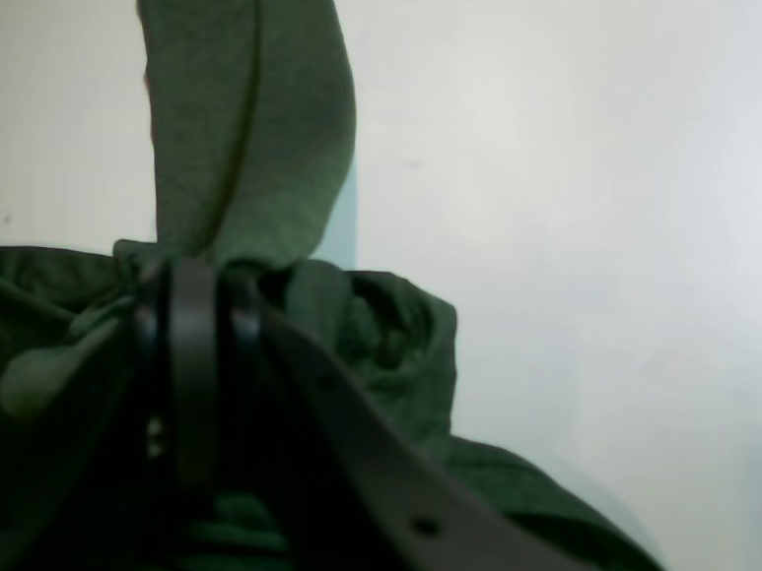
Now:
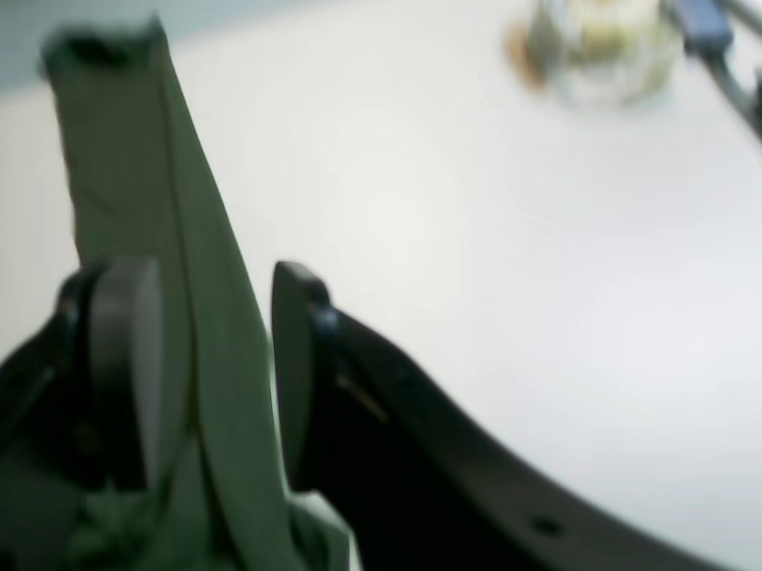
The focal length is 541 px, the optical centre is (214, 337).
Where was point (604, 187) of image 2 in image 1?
out of view
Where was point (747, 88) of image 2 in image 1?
out of view
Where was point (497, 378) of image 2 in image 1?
[660, 145]
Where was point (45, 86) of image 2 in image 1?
out of view
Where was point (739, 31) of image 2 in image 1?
out of view
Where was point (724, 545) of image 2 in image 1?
out of view
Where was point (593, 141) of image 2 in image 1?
out of view
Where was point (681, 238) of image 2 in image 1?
out of view
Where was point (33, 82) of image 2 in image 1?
out of view
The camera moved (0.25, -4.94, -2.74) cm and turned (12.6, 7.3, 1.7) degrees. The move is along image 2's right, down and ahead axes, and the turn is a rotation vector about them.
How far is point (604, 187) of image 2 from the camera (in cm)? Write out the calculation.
Match in image 1: out of view, so can't triangulate
Depth ≈ 29.0 cm
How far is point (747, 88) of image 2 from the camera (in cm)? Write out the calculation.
Match in image 1: out of view, so can't triangulate
Depth ≈ 29.3 cm
